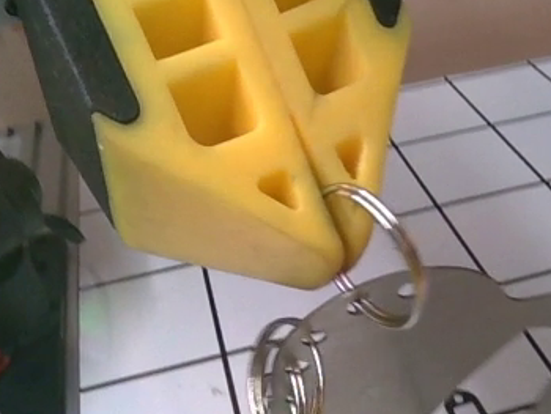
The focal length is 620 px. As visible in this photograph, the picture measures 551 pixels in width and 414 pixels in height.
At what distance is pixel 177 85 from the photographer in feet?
0.282

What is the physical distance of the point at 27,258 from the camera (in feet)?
1.298

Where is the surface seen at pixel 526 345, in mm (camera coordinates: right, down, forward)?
(167, 91, 397)

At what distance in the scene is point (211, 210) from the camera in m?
0.088

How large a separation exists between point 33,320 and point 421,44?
53.7cm

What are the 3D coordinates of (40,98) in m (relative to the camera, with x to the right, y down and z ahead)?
(-0.248, -0.113, 0.684)

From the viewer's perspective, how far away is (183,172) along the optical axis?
0.084 metres

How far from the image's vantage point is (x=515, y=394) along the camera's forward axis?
368 millimetres

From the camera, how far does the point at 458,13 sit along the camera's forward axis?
733mm

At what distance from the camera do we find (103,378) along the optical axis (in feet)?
1.355

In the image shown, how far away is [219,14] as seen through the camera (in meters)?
0.089

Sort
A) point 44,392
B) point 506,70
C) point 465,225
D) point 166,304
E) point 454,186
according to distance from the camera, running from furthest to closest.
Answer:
point 506,70
point 454,186
point 465,225
point 166,304
point 44,392

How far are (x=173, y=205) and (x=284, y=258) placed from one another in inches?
0.70

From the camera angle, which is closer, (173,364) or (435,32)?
(173,364)

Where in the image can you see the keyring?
[408, 251]

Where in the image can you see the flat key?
(509, 351)

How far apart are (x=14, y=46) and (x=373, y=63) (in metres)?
0.633

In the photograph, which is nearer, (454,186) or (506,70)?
(454,186)

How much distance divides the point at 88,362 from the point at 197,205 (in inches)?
14.66
